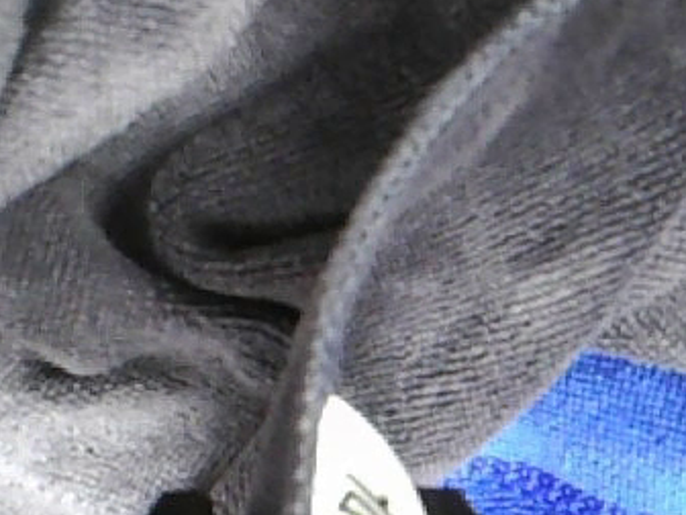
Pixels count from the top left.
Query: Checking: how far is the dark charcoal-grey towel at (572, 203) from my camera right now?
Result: Approx. 13.7 cm
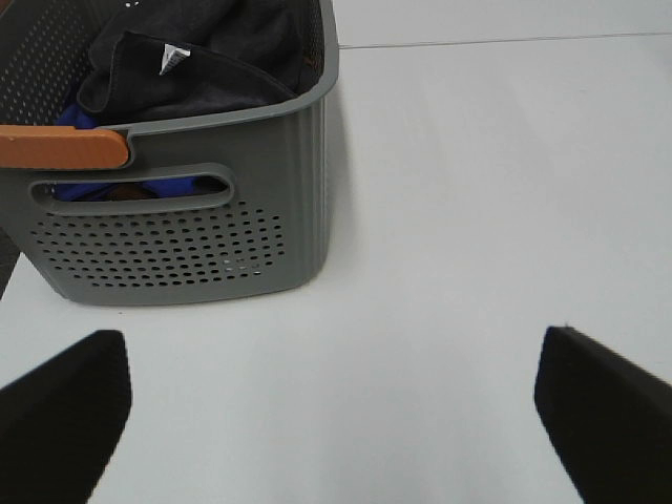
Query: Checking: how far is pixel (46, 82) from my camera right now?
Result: Approx. 46.9 cm
